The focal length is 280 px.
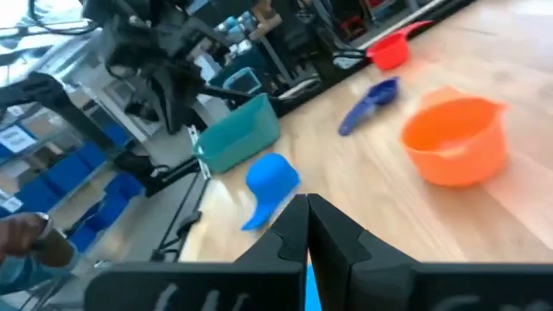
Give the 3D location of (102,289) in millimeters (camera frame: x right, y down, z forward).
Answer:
(-22, 17, 35)

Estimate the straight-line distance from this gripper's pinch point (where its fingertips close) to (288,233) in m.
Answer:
0.039

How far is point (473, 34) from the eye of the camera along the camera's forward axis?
18.15 inches

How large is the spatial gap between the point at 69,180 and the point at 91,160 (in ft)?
0.948

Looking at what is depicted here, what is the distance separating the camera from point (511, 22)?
1.375ft

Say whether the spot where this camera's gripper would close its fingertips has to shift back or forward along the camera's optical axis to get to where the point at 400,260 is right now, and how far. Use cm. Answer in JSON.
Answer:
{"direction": "back", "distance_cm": 5.2}

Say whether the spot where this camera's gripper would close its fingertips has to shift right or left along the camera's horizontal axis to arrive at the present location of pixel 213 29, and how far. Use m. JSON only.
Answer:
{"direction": "left", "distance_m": 0.084}

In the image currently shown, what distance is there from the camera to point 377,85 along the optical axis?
464 mm

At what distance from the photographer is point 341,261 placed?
0.063 meters

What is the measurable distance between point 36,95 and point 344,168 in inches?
29.27

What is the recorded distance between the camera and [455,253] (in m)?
0.213

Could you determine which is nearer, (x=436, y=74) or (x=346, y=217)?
(x=346, y=217)

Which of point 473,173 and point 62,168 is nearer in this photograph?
point 473,173

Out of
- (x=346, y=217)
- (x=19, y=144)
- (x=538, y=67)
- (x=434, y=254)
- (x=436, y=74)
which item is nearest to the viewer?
(x=346, y=217)

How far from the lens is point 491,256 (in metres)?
0.198

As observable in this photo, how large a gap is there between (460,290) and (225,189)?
1.747 feet

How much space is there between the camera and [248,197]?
472 mm

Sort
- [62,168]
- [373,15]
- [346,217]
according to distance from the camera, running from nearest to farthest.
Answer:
[346,217] < [62,168] < [373,15]

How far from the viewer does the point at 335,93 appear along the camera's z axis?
1.973 feet

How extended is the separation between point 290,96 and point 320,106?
12.8 cm

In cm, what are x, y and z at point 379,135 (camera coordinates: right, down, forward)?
(14.5, -3.3, 39.4)

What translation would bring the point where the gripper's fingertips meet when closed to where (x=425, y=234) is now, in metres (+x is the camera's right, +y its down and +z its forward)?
(0.118, 0.047, 0.130)

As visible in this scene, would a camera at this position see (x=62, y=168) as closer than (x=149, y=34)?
No

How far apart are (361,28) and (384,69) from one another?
3.184 metres

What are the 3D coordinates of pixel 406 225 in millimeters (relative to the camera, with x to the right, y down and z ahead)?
(120, 62, 256)

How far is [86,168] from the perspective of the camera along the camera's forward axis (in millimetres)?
2994

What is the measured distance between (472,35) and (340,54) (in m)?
0.264
